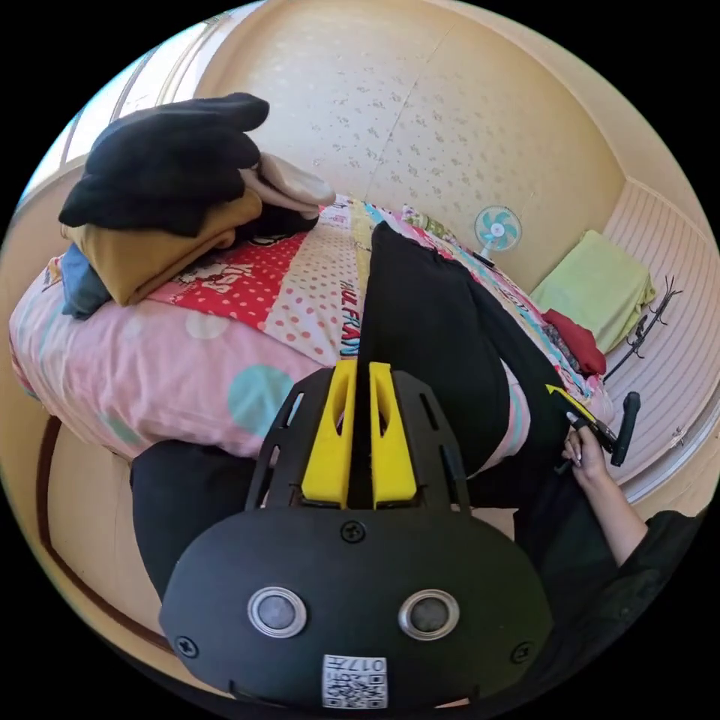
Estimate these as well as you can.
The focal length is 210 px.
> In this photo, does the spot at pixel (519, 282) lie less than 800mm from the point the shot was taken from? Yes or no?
No
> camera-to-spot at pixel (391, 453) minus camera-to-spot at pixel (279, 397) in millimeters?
-103mm
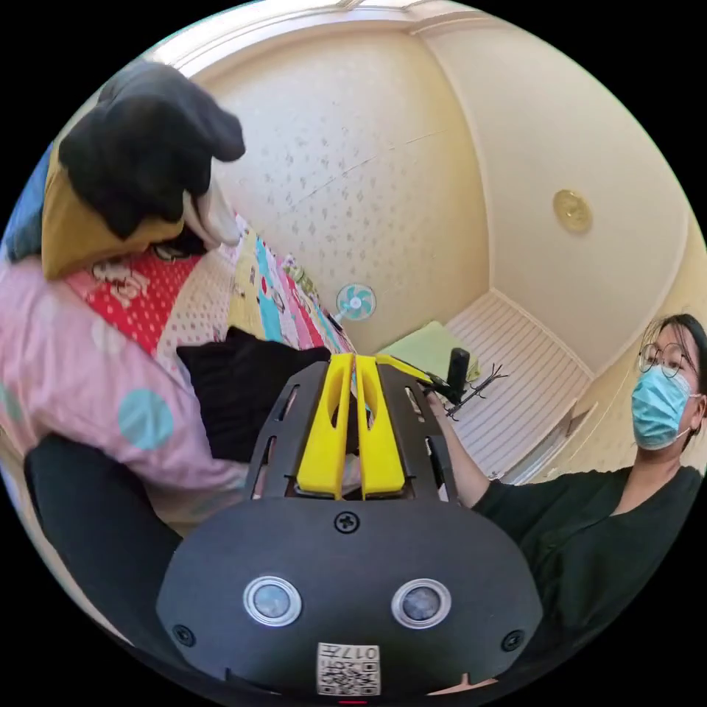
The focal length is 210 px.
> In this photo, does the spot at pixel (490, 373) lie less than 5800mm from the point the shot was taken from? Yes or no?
Yes
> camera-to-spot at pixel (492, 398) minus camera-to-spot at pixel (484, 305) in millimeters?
-605mm
